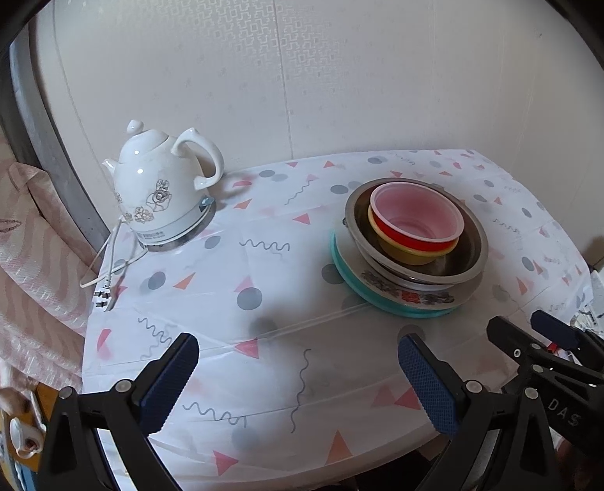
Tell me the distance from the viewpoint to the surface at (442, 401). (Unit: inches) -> I'd estimate 2.4 in.
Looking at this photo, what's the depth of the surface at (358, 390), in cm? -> The surface at (358, 390) sits about 18.5 cm away.
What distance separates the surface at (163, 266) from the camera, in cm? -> 30.6 cm from the camera.
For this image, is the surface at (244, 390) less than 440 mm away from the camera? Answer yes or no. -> yes
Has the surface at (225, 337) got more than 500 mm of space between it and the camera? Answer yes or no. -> no
